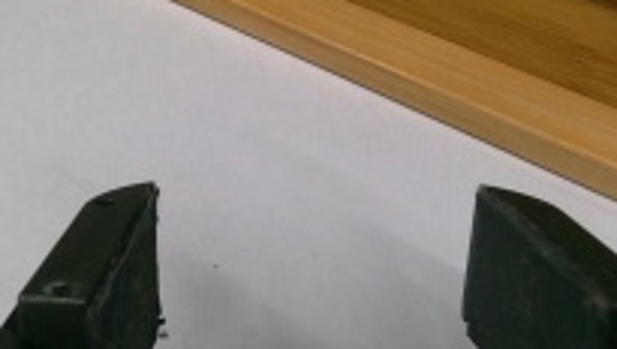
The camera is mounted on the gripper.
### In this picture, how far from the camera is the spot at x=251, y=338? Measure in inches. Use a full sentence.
The spot at x=251, y=338 is at a depth of 5.3 inches.

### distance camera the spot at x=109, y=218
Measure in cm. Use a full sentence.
The camera sees the spot at x=109, y=218 at a depth of 8.5 centimeters.

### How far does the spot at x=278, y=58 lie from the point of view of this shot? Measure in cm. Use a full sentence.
The spot at x=278, y=58 is at a depth of 19.0 centimeters.

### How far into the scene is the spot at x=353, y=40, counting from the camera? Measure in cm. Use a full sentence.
Measured from the camera, the spot at x=353, y=40 is 18.3 centimeters away.

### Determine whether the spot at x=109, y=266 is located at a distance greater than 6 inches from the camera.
nope

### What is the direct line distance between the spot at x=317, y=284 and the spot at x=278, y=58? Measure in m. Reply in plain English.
Straight-line distance, the spot at x=317, y=284 to the spot at x=278, y=58: 0.074 meters.

